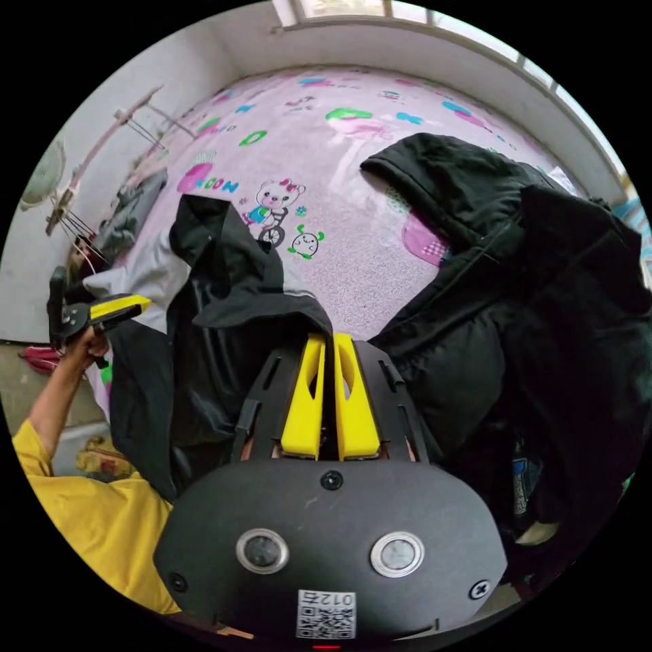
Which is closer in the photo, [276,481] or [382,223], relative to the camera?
[276,481]

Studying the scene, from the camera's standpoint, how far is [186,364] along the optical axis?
0.976 ft

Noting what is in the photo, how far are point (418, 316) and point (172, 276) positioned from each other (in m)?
0.464

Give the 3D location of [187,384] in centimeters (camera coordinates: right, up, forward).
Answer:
(-25.9, -9.6, 29.1)

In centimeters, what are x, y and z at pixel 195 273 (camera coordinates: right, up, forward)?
(-25.5, 11.4, 30.9)

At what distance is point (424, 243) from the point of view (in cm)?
29.4

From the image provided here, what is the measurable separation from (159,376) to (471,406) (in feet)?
1.830

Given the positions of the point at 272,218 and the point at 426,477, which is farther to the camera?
the point at 272,218

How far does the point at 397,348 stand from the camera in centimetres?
25.2

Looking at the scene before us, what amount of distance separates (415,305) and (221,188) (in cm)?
52.5

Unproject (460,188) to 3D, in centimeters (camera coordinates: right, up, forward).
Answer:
(23.5, 25.4, 22.9)

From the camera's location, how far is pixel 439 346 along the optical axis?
0.223m

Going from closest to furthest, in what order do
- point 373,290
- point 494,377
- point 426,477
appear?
point 426,477
point 494,377
point 373,290

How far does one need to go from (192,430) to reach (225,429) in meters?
0.090

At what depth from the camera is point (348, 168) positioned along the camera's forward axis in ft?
1.061

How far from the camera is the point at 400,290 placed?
0.965ft

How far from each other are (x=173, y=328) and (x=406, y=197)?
1.744 ft

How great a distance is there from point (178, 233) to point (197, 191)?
0.233 meters

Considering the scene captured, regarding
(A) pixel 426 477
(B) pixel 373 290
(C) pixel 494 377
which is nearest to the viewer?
(A) pixel 426 477

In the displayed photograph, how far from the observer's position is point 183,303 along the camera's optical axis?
1.030 ft

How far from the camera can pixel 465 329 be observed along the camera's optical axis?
0.210 metres

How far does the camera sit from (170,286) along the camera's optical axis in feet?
1.044

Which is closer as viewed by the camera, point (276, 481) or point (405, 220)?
point (276, 481)
